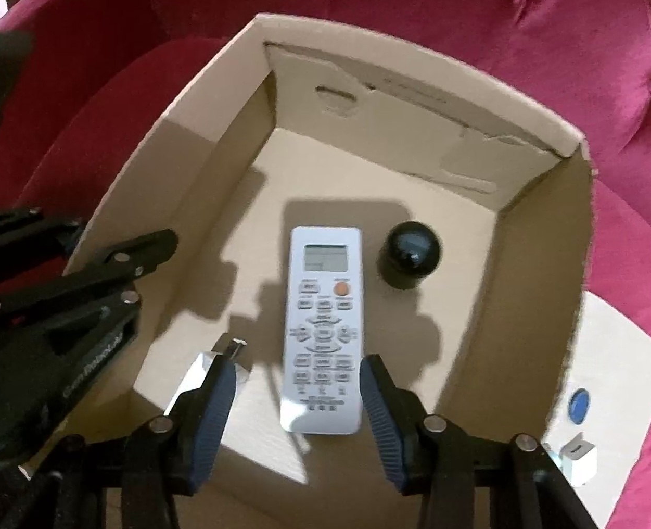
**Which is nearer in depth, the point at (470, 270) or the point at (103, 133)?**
In this photo, of the point at (470, 270) and the point at (103, 133), the one closer to the camera is the point at (470, 270).

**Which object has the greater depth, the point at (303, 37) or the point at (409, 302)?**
Between the point at (409, 302) and the point at (303, 37), the one that lies farther from the camera is the point at (409, 302).

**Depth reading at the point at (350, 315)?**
The picture puts the point at (350, 315) at a depth of 19.2cm.

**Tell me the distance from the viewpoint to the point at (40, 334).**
The distance from the camera to the point at (40, 334) comes out to 6.5cm.

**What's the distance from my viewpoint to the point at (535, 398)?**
From where the picture was taken, the point at (535, 398) is about 10.6cm away.

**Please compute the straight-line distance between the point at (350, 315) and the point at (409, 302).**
In the real scene, the point at (350, 315) and the point at (409, 302) are separated by 4.9cm, point to point.

